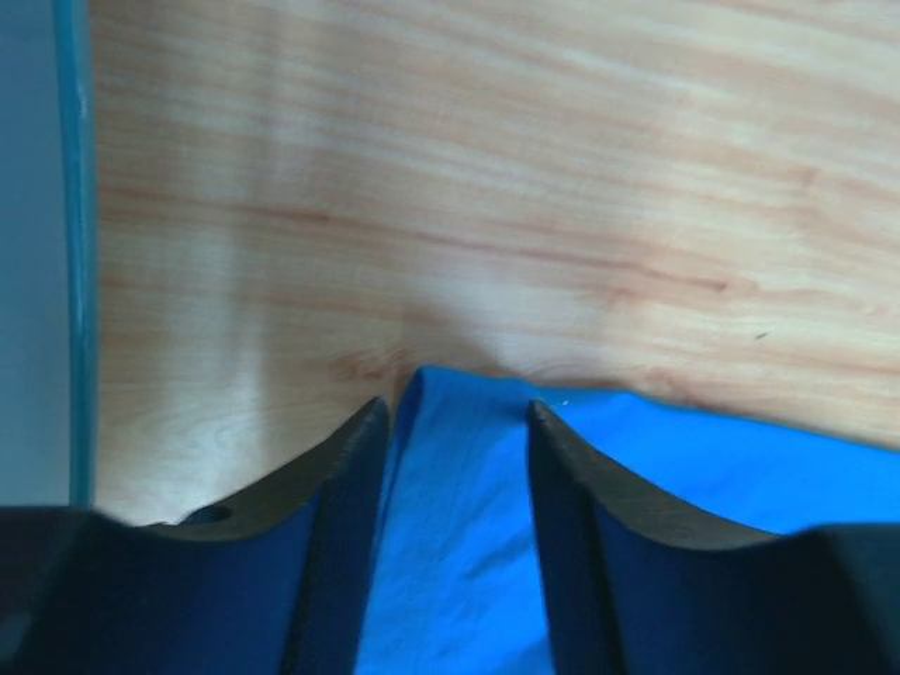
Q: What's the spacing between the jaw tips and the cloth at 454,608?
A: 0.068 metres
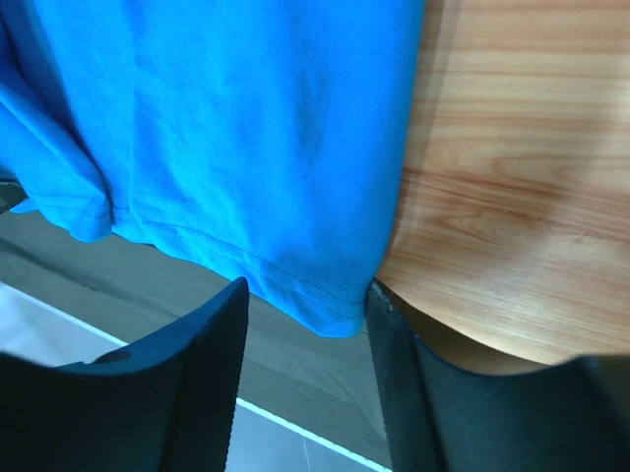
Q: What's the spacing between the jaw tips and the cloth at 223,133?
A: 0.065 metres
